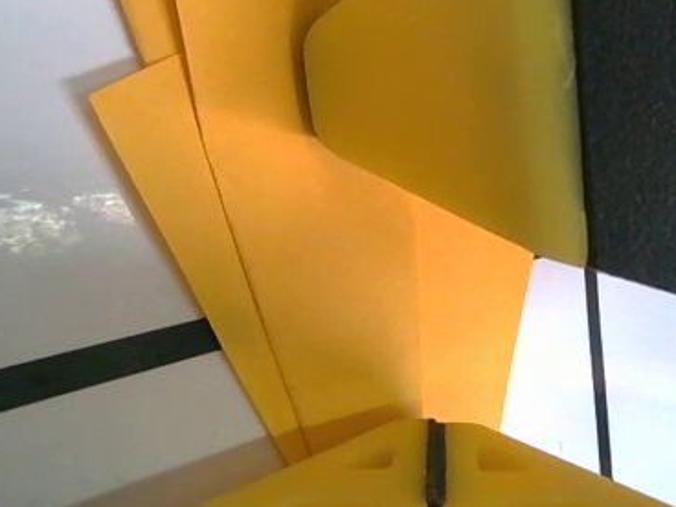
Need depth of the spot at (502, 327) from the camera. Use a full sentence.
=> Along the camera's viewing axis, the spot at (502, 327) is 4.4 in out.
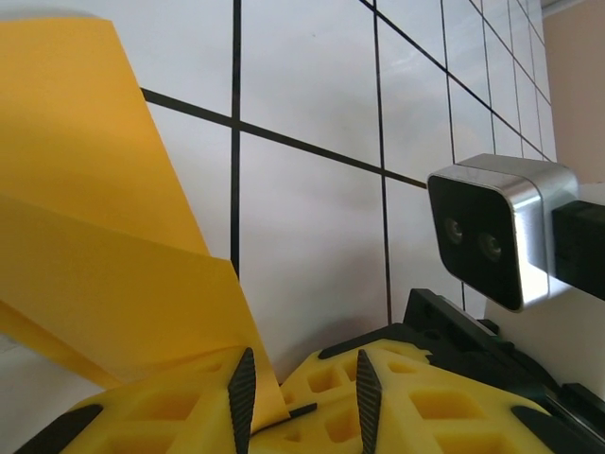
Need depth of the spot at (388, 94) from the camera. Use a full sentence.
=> Along the camera's viewing axis, the spot at (388, 94) is 8.8 in out.
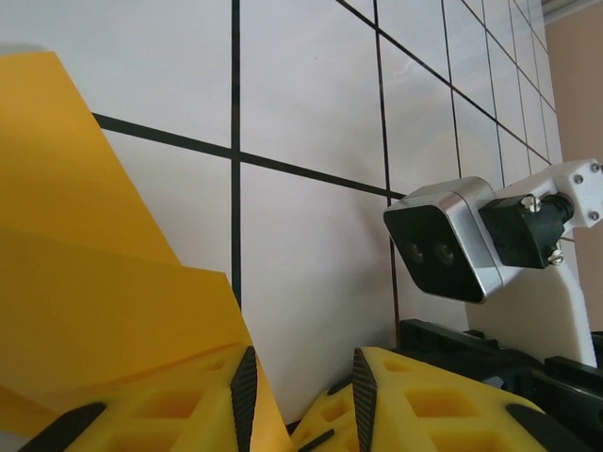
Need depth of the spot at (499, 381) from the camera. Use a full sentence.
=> Along the camera's viewing axis, the spot at (499, 381) is 4.7 in out.
